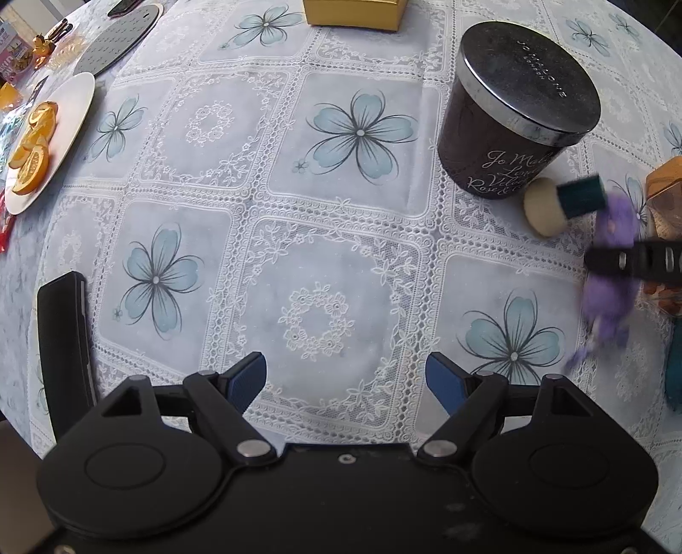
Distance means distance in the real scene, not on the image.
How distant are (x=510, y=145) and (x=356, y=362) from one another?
0.487 feet

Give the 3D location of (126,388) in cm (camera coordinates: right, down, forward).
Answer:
(-6.9, 3.3, 7.7)

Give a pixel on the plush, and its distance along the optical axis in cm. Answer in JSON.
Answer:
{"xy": [608, 298], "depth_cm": 14.7}

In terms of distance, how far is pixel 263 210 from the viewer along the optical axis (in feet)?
0.68

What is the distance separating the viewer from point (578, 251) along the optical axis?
18.9 cm

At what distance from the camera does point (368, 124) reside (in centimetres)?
21.2

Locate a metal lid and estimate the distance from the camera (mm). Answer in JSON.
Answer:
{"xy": [520, 111], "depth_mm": 107}

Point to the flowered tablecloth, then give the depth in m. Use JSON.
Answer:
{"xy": [320, 273], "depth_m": 0.197}

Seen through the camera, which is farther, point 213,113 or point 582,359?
point 213,113

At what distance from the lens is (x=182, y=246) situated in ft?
0.68

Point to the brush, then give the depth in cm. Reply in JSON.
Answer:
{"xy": [554, 205], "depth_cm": 16.6}

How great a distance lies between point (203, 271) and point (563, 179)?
0.905 ft

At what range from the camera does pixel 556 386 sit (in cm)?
8.1

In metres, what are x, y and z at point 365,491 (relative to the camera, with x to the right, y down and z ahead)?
(0.003, 0.038, 0.049)

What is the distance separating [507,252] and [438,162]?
7.8 cm

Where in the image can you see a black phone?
(64, 345)

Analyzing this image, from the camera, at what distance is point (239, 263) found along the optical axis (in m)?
0.20

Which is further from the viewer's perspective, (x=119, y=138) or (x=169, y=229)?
(x=119, y=138)

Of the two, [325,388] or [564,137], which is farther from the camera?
[325,388]

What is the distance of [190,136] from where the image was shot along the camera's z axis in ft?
0.72

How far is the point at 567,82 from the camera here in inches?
4.26

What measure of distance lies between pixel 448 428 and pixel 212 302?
17.6 cm
